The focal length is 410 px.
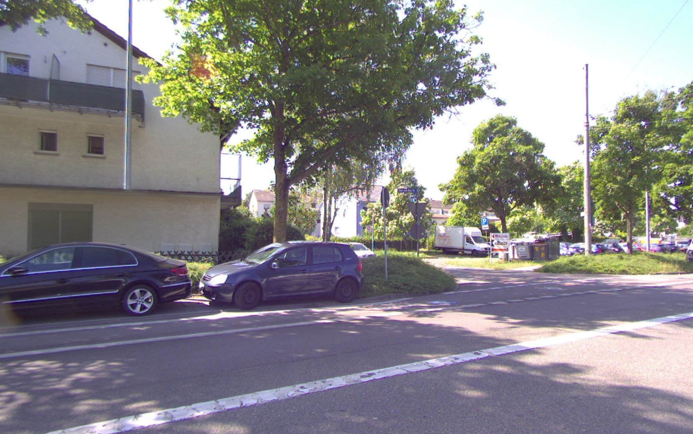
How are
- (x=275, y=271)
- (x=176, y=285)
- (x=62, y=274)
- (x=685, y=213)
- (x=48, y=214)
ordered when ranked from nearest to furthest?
(x=62, y=274)
(x=176, y=285)
(x=275, y=271)
(x=48, y=214)
(x=685, y=213)

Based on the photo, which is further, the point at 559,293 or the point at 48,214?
the point at 48,214

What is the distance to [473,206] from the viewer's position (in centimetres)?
3094

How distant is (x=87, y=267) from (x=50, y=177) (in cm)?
1063

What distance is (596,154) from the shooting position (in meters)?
22.8

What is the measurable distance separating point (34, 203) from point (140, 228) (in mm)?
3836

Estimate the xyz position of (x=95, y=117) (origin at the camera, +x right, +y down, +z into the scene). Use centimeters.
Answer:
(-992, -376, 1619)

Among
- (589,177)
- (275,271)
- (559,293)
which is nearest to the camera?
(275,271)

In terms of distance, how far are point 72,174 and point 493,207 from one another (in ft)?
83.7

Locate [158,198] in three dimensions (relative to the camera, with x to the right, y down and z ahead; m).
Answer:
(-7.99, -0.75, 17.36)

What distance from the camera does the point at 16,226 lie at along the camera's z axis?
51.4ft

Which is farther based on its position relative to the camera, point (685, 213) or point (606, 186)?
point (685, 213)

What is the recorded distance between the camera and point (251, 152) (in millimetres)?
16252

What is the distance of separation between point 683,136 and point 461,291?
26.0 metres

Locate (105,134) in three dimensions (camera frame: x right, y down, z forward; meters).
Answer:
(-9.79, -3.21, 16.65)

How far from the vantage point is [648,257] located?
22952mm

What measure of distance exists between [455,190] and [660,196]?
1690cm

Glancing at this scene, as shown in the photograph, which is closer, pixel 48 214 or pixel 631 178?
pixel 48 214

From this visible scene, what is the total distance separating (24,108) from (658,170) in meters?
35.5

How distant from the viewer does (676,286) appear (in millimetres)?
12617

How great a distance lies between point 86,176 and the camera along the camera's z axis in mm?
16319

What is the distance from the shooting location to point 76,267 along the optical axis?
302 inches

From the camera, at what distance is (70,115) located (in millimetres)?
15881
